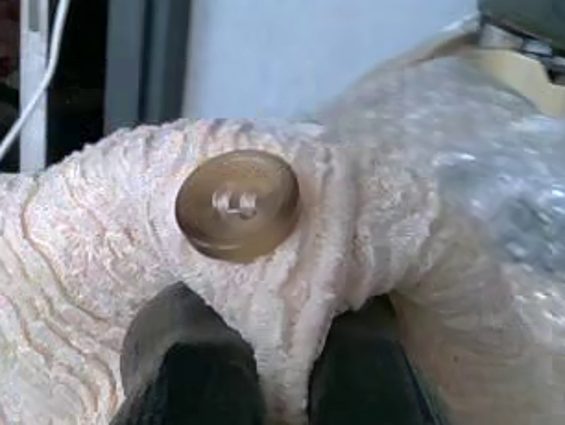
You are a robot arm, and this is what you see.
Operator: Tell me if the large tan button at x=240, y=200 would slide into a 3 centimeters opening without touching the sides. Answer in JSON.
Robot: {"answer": true}
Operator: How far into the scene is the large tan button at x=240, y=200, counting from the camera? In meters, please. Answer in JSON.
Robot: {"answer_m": 0.079}
